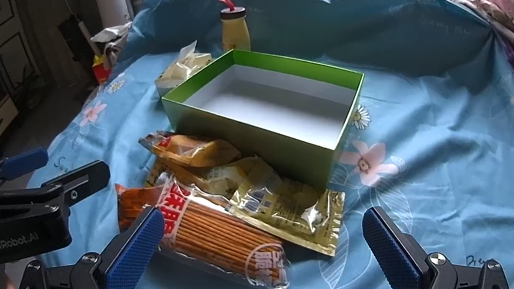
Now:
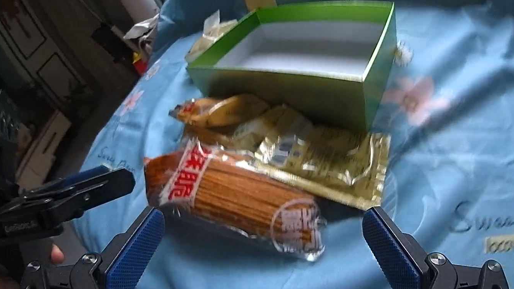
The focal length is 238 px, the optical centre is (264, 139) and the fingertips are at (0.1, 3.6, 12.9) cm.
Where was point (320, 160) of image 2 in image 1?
[287, 211]
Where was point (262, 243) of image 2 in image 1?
[237, 278]
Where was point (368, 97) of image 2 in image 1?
[332, 161]
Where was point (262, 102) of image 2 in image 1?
[234, 149]
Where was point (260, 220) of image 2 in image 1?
[236, 258]
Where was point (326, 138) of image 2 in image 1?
[292, 192]
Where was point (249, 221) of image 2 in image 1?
[226, 259]
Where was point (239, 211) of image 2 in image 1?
[217, 250]
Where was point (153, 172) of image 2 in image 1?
[129, 203]
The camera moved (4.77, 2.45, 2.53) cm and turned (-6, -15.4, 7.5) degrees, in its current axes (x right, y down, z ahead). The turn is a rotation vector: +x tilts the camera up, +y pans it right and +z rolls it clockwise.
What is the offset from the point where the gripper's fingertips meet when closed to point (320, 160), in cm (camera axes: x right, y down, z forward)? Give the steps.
In image 1: (287, 211)
Lens distortion: small
Corrected for the turn = (287, 211) rotated by (6, 15.4, -7.5) degrees = (362, 180)
Shift in x = 362 - 320 = 42 px
Pixels from centre = 362 - 264 = 98 px
Depth = (focal length * move right - pixels from centre * move ahead) / shift = (238 * 4.77 - 98 * 2.53) / 42 = (1135.26 - 247.94) / 42 = 887.32 / 42 = 21.1 cm
Right of the camera = (x - centre x) * depth / focal length = (320 - 264) * 21.1 / 238 = 5.0 cm
Down from the camera = (y - centre y) * depth / focal length = (160 - 139) * 21.1 / 238 = 1.9 cm
Offset = (right, down, depth) - fingertips = (5.0, 1.9, 21.1) - (0.1, 3.6, 12.9) = (4.9, -1.7, 8.2) cm
Would closing now pinch that exact spot? no
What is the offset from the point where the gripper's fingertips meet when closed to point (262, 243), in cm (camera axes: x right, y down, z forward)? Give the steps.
In image 1: (237, 278)
Lens distortion: significant, but it mostly cancels in the depth
Corrected for the turn = (237, 278) rotated by (6, 15.4, -7.5) degrees = (317, 246)
Shift in x = 317 - 262 = 55 px
Pixels from centre = 317 - 264 = 53 px
Depth = (focal length * move right - pixels from centre * move ahead) / shift = (238 * 4.77 - 53 * 2.53) / 55 = (1135.26 - 134.09) / 55 = 1001.17 / 55 = 18.2 cm
Right of the camera ~ -0.2 cm
Down from the camera ~ 8.5 cm
Offset = (right, down, depth) - fingertips = (-0.2, 8.5, 18.2) - (0.1, 3.6, 12.9) = (-0.3, 4.9, 5.3) cm
Would closing now pinch that exact spot? no
